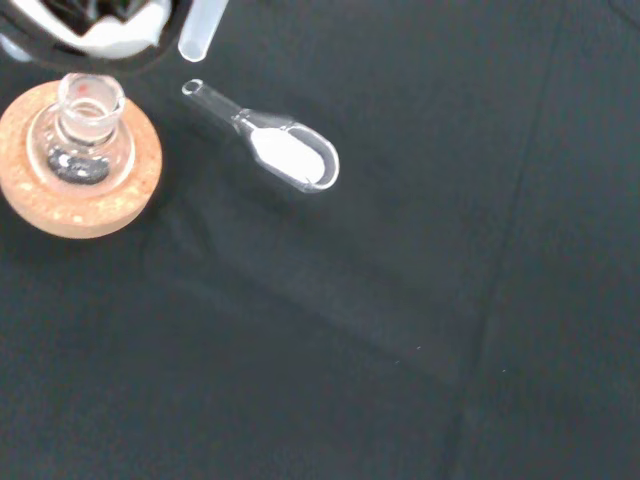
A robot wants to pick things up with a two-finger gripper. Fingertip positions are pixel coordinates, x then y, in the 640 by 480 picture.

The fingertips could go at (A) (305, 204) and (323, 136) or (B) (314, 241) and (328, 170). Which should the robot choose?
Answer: A

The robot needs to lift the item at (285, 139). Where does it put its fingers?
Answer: [[268, 95], [329, 213]]

